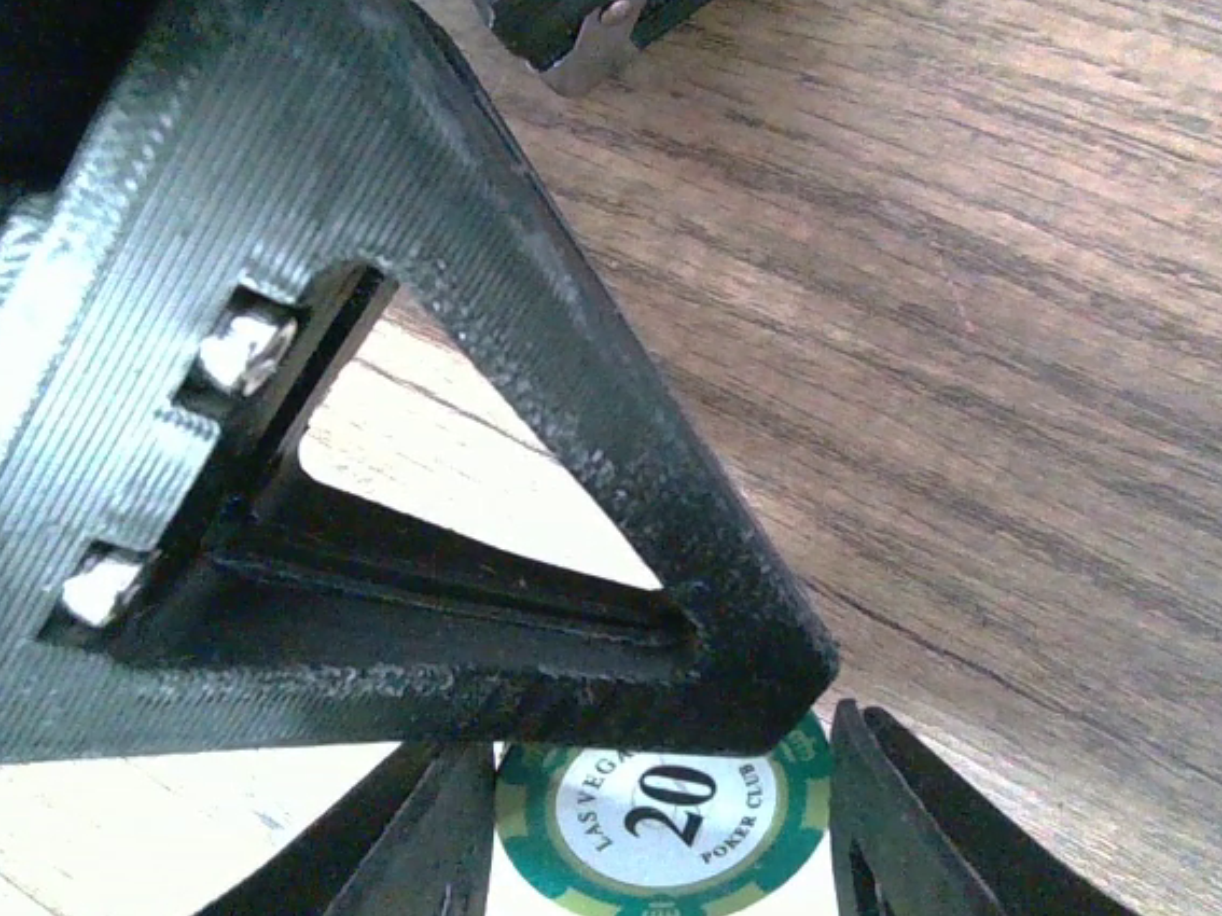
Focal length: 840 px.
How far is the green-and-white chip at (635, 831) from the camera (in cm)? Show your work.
Real size ≈ 3.7 cm
Edge pixels: (504, 846), (826, 811)
Size in pixels = √((826 - 504)² + (846 - 811)²) = 324 px
Distance = focal length · real size / size in pixels = 840 · 3.7 / 324 = 9.6 cm
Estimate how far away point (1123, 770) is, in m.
0.13
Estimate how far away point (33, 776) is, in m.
0.18
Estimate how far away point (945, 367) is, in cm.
13.6
